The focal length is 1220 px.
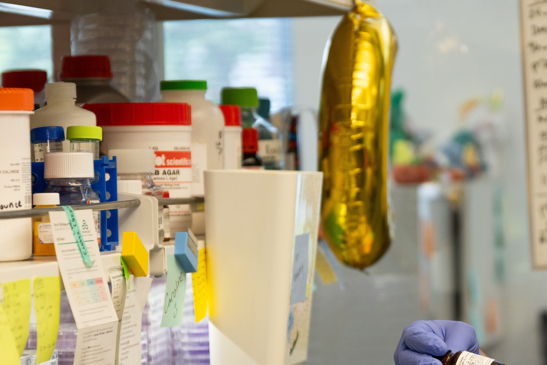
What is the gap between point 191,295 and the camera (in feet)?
5.58

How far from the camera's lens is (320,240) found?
2.04 m

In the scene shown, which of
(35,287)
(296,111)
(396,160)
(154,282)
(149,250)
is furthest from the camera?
(396,160)

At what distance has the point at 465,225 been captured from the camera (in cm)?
257

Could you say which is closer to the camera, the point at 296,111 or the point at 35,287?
the point at 35,287

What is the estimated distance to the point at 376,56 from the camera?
6.47 feet

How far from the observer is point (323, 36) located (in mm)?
2635

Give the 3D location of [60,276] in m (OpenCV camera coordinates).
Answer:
(-0.21, 0.10, 1.27)

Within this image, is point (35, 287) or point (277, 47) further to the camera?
point (277, 47)

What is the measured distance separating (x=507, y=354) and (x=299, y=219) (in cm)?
98

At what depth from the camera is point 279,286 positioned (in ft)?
5.41

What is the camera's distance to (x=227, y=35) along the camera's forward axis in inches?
104

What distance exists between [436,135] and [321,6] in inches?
26.5

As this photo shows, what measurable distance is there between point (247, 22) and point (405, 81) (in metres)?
0.36

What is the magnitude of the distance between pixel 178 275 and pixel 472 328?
43cm

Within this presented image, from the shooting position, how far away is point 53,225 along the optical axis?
1.26 meters

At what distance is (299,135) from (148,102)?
35.4 inches

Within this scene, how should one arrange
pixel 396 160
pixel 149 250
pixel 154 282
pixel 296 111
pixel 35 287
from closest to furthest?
pixel 35 287, pixel 149 250, pixel 154 282, pixel 296 111, pixel 396 160

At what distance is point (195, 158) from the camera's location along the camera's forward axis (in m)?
1.63

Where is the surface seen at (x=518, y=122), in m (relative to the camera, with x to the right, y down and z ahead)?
(0.51, -0.13, 2.52)

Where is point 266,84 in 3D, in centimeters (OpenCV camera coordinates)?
(-1, -21, 265)

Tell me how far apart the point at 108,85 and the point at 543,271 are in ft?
3.66
